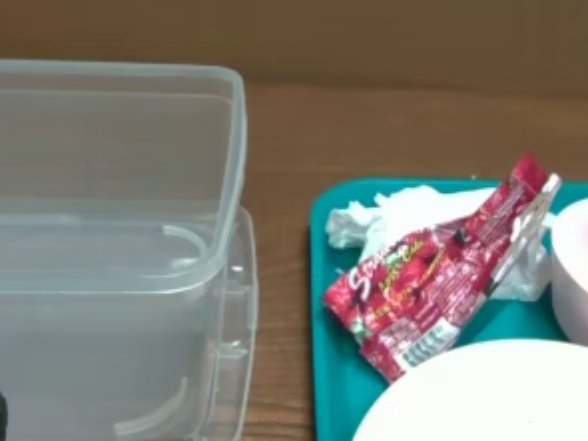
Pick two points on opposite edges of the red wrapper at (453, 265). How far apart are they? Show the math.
Physical size: about 4.7 cm
Edges: (429, 227), (479, 306)
Size in pixels = sqrt((479 - 429)^2 + (306 - 227)^2) = 93 px
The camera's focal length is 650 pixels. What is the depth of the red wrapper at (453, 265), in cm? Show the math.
Distance = focal length * physical size / size in pixels = 650 * 4.7 / 93 = 32.8 cm
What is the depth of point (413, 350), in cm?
31.0
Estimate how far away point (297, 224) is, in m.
0.42
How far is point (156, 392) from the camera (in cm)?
24.8
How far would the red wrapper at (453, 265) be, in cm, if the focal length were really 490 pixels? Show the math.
Distance = focal length * physical size / size in pixels = 490 * 4.7 / 93 = 24.8 cm
